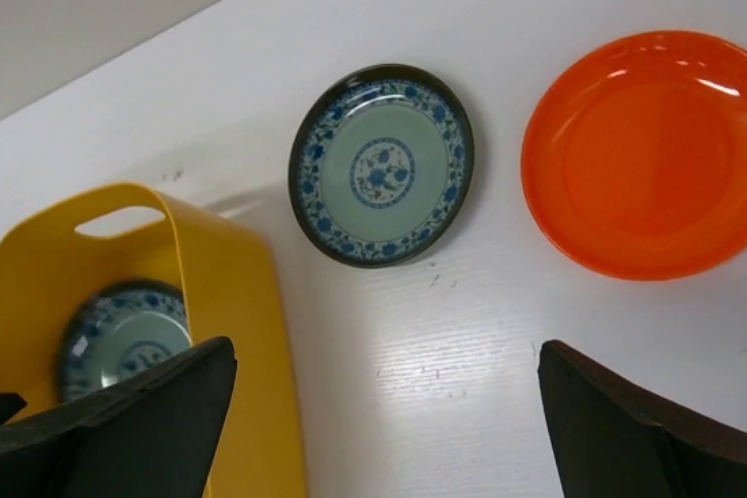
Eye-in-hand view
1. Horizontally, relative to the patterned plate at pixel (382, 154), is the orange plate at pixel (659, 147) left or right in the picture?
Right
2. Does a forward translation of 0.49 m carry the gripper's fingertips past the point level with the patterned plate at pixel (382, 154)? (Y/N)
Y
